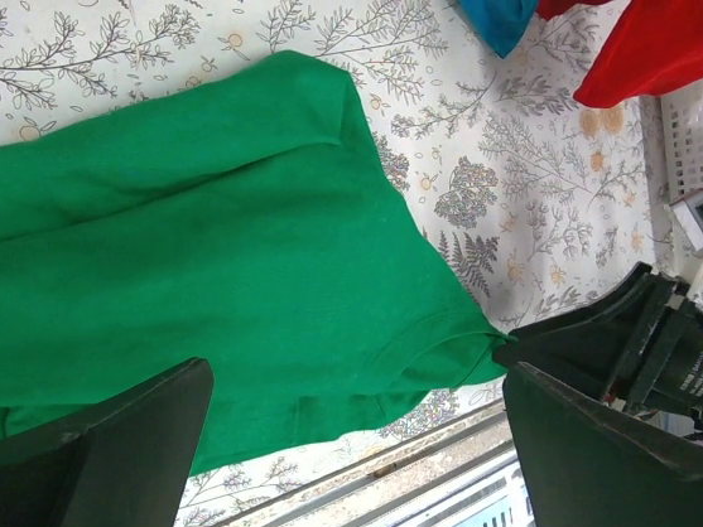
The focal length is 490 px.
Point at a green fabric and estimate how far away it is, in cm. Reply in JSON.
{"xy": [225, 223], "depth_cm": 27.5}
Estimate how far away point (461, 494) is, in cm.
42.7
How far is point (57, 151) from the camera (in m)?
0.245
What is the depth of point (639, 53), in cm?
32.7
